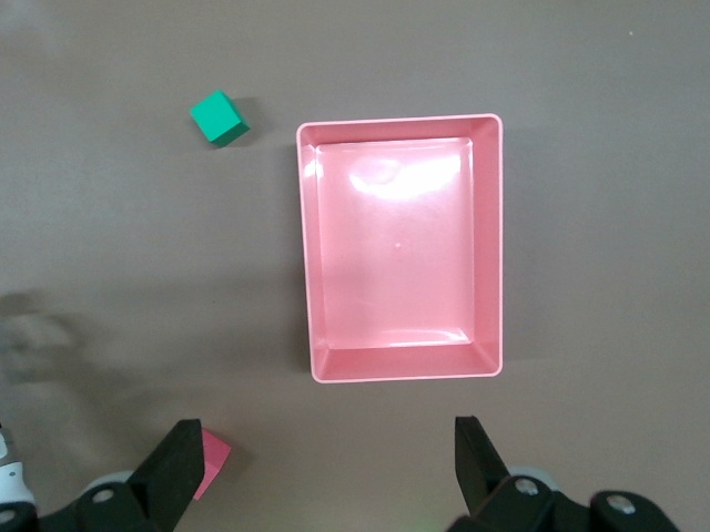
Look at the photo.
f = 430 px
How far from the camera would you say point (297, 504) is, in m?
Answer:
The z-distance from the camera to point (297, 504) is 0.682 m.
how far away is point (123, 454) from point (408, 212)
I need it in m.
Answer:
Measured in 3D, the distance from point (408, 212) to point (123, 454) is 0.585 m.
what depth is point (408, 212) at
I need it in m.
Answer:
The distance between the lens and point (408, 212) is 0.611 m.
